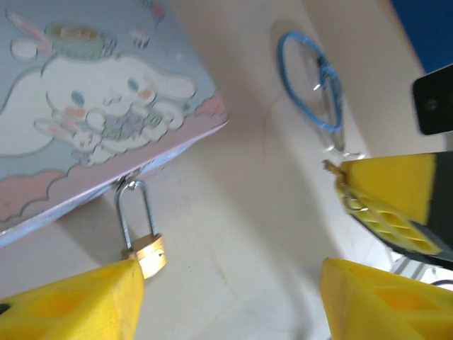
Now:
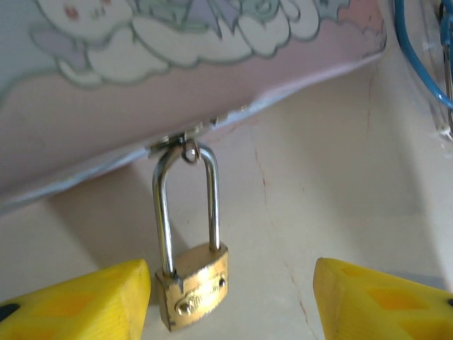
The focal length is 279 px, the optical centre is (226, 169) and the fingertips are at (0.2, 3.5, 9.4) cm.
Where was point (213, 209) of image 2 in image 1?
[149, 212]
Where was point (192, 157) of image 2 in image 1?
[132, 186]
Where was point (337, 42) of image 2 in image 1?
[194, 126]
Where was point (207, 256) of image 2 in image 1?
[149, 240]
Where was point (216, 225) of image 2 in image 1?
[153, 221]
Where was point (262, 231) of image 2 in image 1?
[188, 228]
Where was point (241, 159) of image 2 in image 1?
[169, 186]
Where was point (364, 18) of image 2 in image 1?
[212, 108]
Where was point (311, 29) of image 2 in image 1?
[178, 123]
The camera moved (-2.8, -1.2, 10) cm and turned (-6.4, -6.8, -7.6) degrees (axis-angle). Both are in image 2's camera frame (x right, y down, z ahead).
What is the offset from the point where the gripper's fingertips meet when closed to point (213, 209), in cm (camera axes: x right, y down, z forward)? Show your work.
Match in image 1: (149, 212)
Lens distortion: small
Corrected for the turn = (149, 212) rotated by (6.4, 6.8, 7.6) degrees = (181, 172)
Parallax in y = 172 - 209 = -37 px
Pixels from centre = 172 - 169 = 3 px
Depth = (focal length * move down - pixels from centre * move ahead) / parallax = (279 * (-1.2) - 3 * 10) / (-37) = (-334.8 - 30) / (-37) = -364.8 / (-37) = 9.9 cm
Right of the camera = (x - centre x) * depth / focal length = (213 - 226) * 9.9 / 279 = -0.5 cm
Down from the camera = (y - centre y) * depth / focal length = (209 - 169) * 9.9 / 279 = 1.4 cm
Offset = (right, down, depth) - fingertips = (-0.5, 1.4, 9.9) - (0.2, 3.5, 9.4) = (-0.7, -2.1, 0.5) cm
Is that point where the fingertips would close? maybe
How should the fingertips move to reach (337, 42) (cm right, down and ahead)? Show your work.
Match in image 1: (194, 126)
Lens distortion: small
Corrected for the turn = (194, 126) rotated by (6.4, 6.8, 7.6) degrees = (235, 92)
Parallax in x = 235 - 337 = -102 px
Pixels from centre = 235 - 226 = 9 px
Depth = (focal length * move right - pixels from centre * move ahead) / parallax = (279 * (-2.8) - 9 * 10) / (-102) = (-781.2 - 90) / (-102) = -871.2 / (-102) = 8.5 cm
Right of the camera = (x - centre x) * depth / focal length = (337 - 226) * 8.5 / 279 = 3.4 cm
Down from the camera = (y - centre y) * depth / focal length = (42 - 169) * 8.5 / 279 = -3.9 cm
Offset = (right, down, depth) - fingertips = (3.4, -3.9, 8.5) - (0.2, 3.5, 9.4) = (3.2, -7.4, -0.9) cm
Is that point where the fingertips would close? no
